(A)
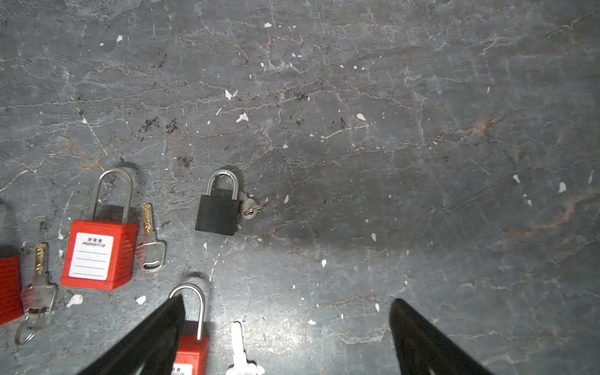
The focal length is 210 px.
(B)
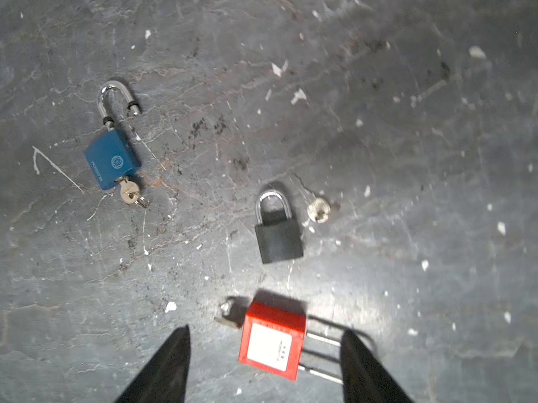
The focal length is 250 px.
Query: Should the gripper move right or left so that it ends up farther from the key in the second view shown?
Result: Right
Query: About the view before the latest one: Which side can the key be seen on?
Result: Left
